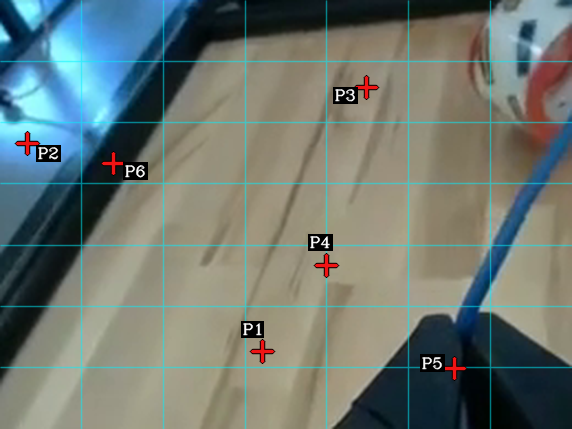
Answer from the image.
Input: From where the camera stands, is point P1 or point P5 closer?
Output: point P5
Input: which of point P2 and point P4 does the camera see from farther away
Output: point P2
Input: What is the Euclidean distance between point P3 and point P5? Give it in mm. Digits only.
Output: 468
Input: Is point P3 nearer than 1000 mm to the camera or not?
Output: yes
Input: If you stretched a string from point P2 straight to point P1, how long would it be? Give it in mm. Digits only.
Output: 2144
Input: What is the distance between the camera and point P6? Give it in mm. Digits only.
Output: 546
